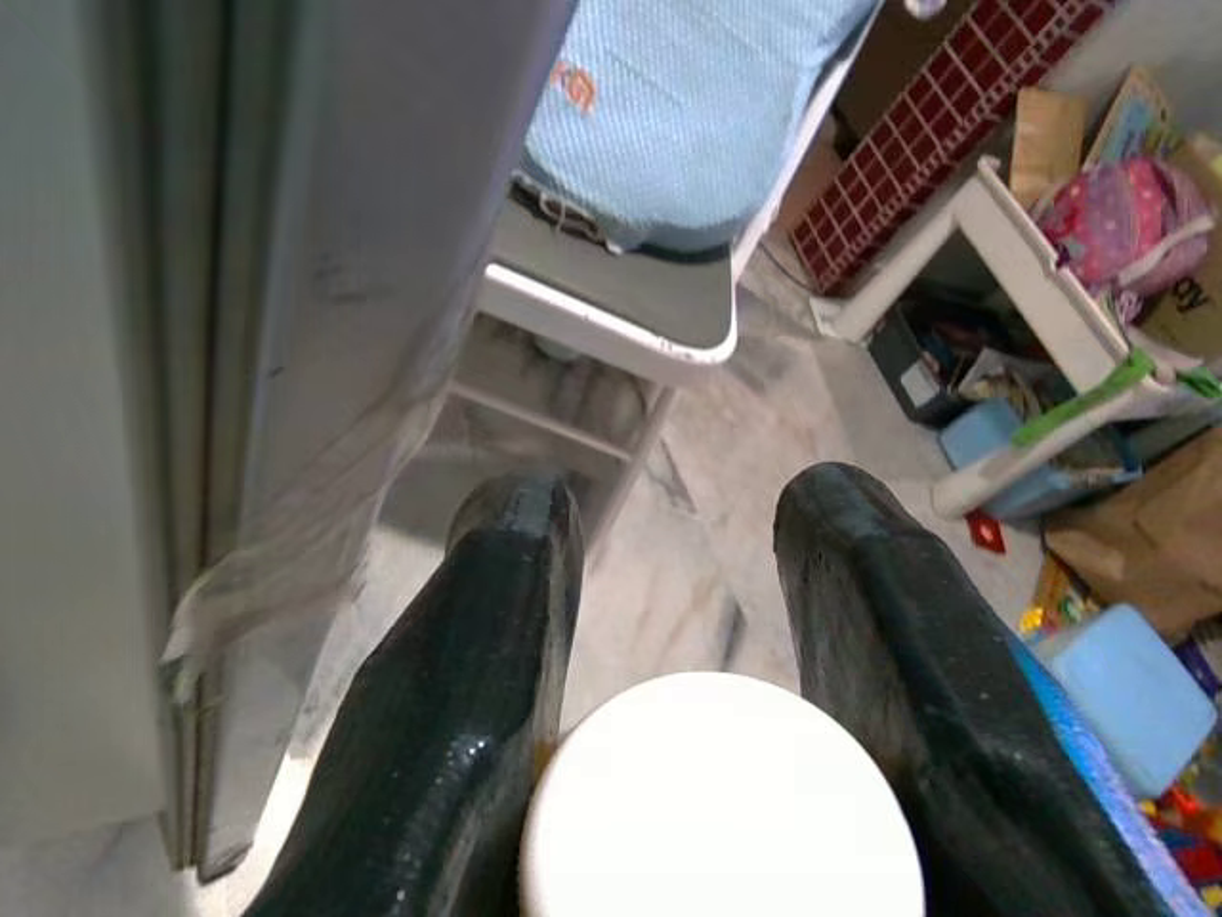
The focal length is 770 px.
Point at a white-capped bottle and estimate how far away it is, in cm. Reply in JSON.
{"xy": [724, 805], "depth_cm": 5.8}
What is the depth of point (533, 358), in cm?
112.0
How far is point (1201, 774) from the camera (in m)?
1.226
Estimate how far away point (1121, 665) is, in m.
1.055
